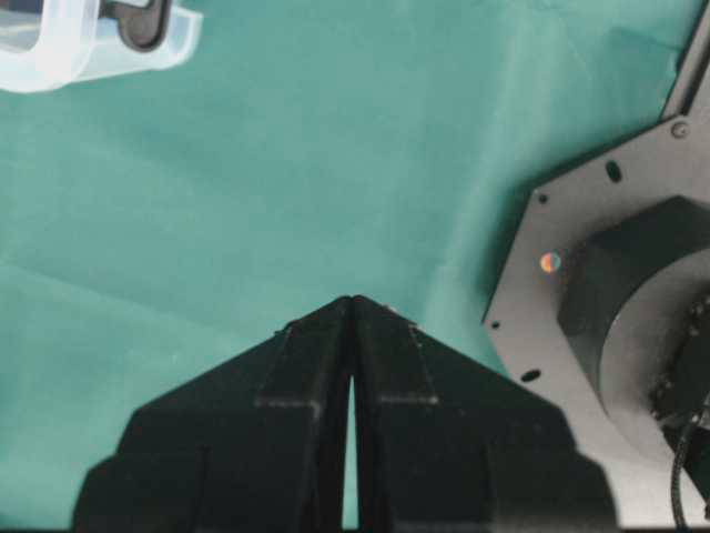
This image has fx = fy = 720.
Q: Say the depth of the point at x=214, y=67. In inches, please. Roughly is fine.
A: Approximately 16 inches.
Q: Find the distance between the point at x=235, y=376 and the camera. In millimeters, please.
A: Approximately 103 millimeters.
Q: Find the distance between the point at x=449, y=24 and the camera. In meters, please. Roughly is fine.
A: Approximately 0.38 meters.
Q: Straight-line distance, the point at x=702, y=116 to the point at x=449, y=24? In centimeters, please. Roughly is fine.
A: Approximately 14 centimeters.
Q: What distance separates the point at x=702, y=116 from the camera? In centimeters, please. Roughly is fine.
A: Approximately 36 centimeters.
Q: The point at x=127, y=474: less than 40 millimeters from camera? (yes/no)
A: No.
